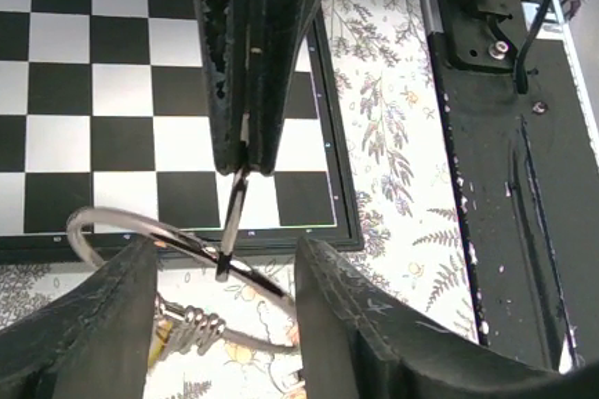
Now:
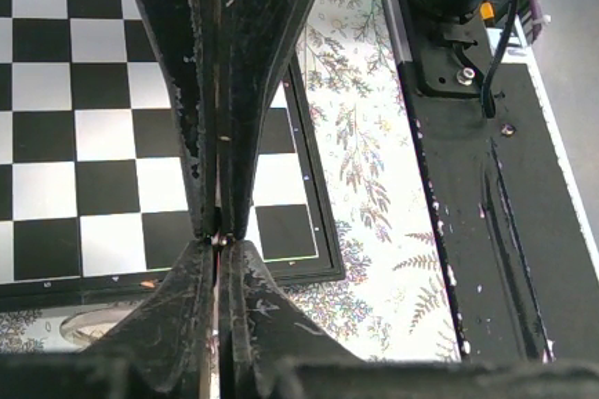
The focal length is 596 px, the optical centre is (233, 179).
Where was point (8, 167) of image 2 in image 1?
[22, 118]
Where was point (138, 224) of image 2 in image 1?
[153, 182]
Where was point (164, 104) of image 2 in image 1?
[185, 62]
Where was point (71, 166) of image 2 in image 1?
[86, 120]
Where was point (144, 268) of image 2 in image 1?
[156, 228]
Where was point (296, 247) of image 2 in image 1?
[314, 215]
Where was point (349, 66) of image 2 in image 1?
[377, 35]
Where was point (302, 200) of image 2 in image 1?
[323, 168]
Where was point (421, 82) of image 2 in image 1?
[451, 54]
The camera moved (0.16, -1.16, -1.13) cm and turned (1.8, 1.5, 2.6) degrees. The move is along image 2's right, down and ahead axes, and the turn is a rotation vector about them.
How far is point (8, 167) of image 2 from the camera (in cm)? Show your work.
Match in image 1: (22, 118)
Lens distortion: small
Corrected for the turn = (22, 118) rotated by (-1.8, -1.5, -2.6) degrees = (3, 146)
Parallax in y = 146 - 167 = -21 px
Pixels from centre = 146 - 179 = -33 px
Depth = (focal length × move down - pixels from centre × move ahead) / parallax = (596 × (-1.16) - (-33) × (-1.13)) / (-21) = (-691.36 - 37.29) / (-21) = -728.65 / (-21) = 34.7 cm
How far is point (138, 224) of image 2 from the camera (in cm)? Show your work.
Match in image 1: (153, 182)
Lens distortion: small
Corrected for the turn = (153, 182) rotated by (-1.8, -1.5, -2.6) degrees = (138, 205)
Parallax in y = 205 - 224 = -19 px
Pixels from centre = 205 - 179 = 26 px
Depth = (focal length × move down - pixels from centre × move ahead) / parallax = (596 × (-1.16) - 26 × (-1.13)) / (-19) = (-691.36 - (-29.38)) / (-19) = -661.98 / (-19) = 34.8 cm
